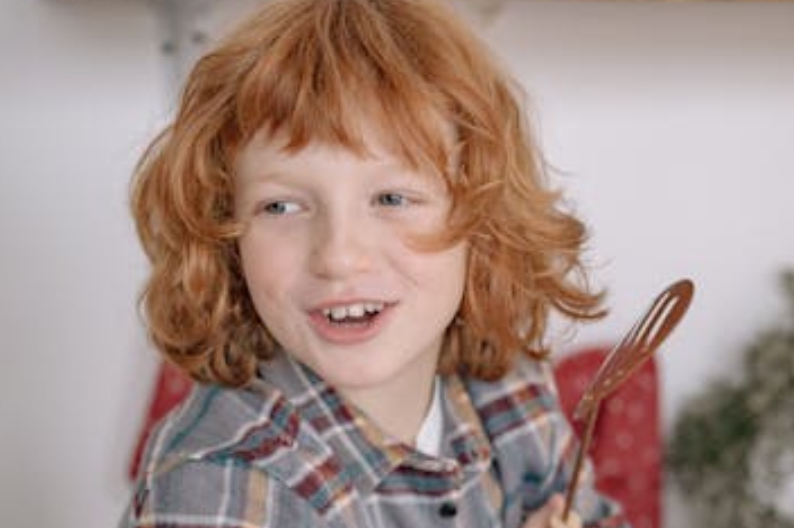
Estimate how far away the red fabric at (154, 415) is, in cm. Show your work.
Edges: (169, 363), (132, 479)
Actual size ~ 11.4 cm
Size in pixels = sqrt((169 - 132)**2 + (479 - 363)**2) = 122 px
Focal length ~ 1500 px
Depth = focal length * actual size / size in pixels = 1500 * 11.4 / 122 = 140.2 cm
